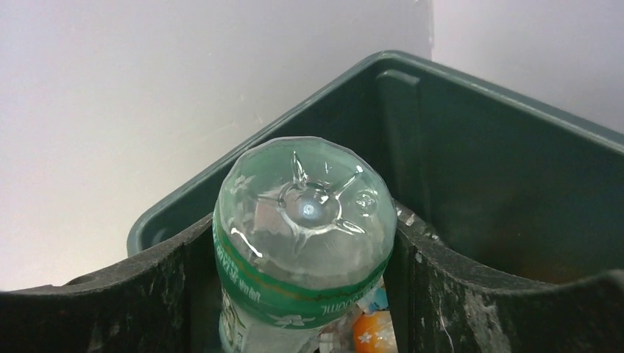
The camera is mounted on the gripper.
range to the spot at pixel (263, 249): 4 inches.
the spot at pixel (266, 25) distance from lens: 12 inches.
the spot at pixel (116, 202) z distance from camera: 15 inches.
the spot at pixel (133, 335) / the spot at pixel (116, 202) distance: 15 inches.
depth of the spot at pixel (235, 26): 12 inches.
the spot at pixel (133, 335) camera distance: 3 inches.
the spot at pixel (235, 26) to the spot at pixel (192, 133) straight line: 5 inches.
